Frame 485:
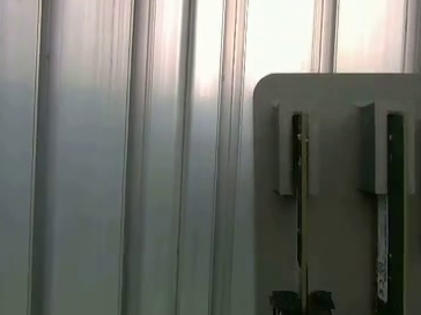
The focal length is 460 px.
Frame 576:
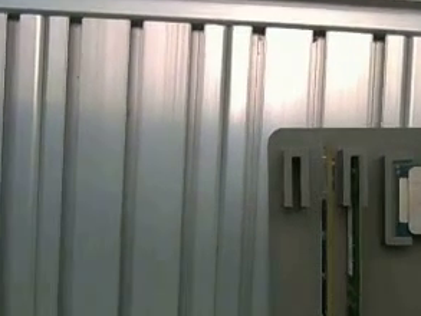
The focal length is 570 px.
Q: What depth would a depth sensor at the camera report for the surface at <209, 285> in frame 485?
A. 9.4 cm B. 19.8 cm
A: B
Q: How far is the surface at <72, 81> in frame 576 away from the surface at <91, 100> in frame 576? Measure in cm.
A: 1.8 cm
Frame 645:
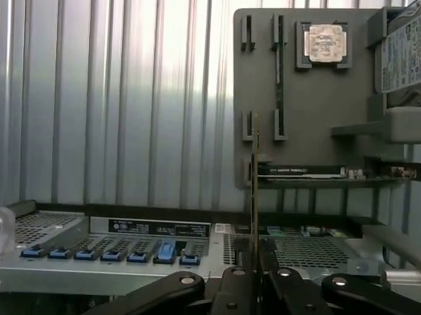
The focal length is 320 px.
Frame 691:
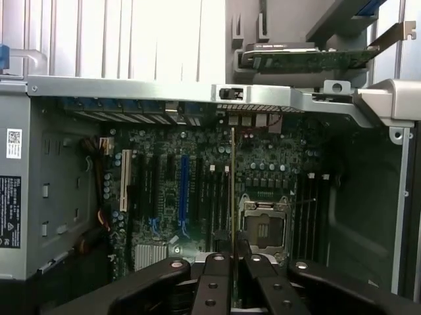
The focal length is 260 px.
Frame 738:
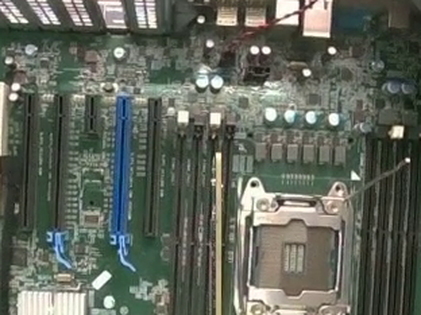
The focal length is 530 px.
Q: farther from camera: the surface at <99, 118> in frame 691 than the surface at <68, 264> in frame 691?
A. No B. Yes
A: B
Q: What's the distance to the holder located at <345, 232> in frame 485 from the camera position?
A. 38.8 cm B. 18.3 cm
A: B
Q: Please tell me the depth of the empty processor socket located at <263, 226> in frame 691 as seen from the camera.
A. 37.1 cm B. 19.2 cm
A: A
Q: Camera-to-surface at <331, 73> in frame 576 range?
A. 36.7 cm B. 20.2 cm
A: A
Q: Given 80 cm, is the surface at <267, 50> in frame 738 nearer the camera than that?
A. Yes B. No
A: A
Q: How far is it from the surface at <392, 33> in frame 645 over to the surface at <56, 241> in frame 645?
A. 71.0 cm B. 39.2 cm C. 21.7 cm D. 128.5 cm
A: B
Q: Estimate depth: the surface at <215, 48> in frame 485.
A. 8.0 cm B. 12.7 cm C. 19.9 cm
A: C
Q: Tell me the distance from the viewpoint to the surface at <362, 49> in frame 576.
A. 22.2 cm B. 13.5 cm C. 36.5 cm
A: C
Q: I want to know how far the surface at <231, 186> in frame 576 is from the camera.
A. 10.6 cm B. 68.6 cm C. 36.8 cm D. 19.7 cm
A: C
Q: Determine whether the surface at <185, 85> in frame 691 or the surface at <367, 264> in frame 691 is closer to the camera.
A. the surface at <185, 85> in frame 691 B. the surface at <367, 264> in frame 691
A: A
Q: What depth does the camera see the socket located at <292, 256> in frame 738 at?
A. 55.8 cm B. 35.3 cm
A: B
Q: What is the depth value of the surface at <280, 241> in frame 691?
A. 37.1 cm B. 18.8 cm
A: A
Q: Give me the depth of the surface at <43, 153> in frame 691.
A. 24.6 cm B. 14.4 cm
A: A
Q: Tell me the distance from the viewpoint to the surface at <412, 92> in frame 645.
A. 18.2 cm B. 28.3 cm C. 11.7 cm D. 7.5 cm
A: B
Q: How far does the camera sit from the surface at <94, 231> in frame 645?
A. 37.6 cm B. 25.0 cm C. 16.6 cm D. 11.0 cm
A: A
